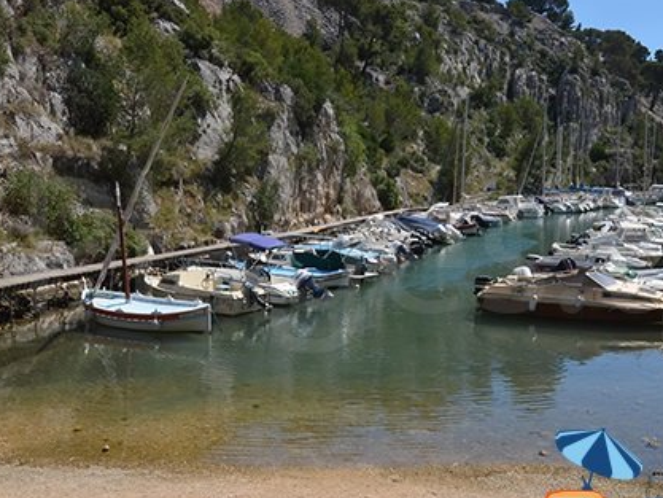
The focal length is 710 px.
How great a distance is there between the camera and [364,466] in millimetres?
16977

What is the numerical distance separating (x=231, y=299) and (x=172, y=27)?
3764 cm

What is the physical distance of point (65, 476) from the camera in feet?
54.0

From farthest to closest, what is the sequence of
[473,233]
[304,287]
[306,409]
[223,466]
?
[473,233], [304,287], [306,409], [223,466]

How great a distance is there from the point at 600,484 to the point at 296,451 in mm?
7250

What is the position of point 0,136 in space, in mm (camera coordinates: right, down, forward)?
(-18894, -6468, 41282)

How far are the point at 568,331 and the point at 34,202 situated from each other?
2800 cm

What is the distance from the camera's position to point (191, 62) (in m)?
61.5

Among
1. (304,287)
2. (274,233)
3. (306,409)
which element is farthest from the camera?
(274,233)

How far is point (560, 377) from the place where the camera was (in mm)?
24873

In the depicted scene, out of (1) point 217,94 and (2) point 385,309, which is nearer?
(2) point 385,309

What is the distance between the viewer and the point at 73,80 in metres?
49.3

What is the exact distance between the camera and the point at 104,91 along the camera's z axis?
4872 cm

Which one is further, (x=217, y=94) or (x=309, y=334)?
(x=217, y=94)

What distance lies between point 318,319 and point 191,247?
1481cm

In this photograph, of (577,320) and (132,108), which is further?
(132,108)

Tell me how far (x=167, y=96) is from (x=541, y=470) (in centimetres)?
4110

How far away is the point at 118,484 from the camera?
52.1ft

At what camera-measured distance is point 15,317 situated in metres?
33.2

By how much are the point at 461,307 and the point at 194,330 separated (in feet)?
47.1

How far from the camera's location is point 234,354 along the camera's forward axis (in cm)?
2895

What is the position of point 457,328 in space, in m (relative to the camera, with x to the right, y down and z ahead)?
(5.87, 3.71, 33.12)

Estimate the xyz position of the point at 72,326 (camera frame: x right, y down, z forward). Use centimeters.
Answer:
(-1180, 354, 3299)
